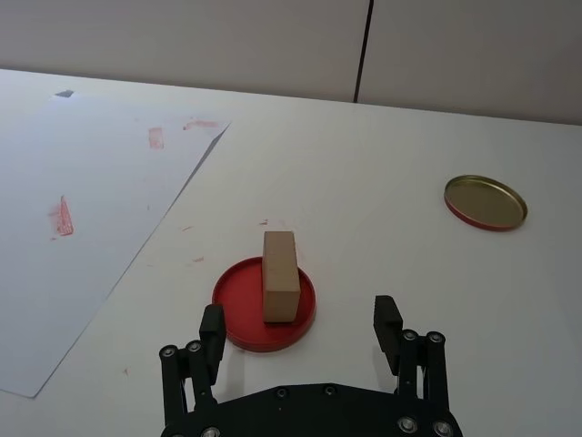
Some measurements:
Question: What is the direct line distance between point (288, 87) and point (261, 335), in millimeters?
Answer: 315 millimeters

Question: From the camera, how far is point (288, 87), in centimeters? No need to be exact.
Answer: 43 centimeters

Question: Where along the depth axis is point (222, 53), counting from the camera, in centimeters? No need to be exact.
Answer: 41 centimeters

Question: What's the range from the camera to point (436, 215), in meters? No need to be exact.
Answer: 0.29 meters

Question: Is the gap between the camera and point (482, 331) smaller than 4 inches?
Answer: No

